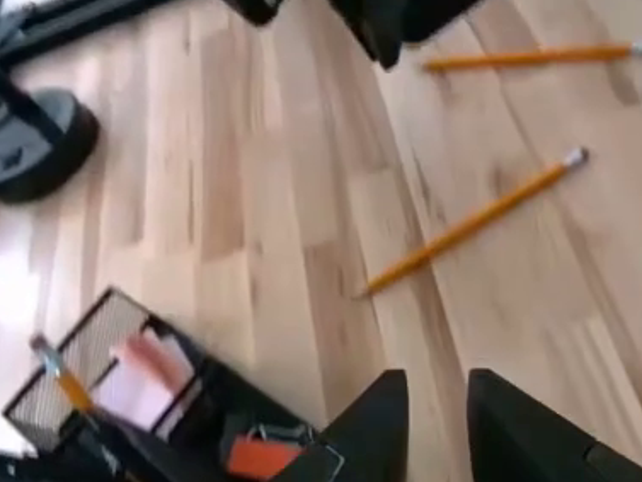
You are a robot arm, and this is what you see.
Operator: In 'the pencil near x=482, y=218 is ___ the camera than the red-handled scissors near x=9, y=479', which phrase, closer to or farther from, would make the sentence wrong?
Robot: closer to
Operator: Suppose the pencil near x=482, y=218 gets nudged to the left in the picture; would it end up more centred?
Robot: yes
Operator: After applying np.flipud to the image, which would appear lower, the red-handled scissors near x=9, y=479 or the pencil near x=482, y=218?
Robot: the pencil
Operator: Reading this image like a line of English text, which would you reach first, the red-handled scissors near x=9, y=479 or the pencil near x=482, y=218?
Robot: the red-handled scissors
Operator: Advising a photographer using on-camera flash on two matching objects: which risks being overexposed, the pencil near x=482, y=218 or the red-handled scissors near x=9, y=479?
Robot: the red-handled scissors
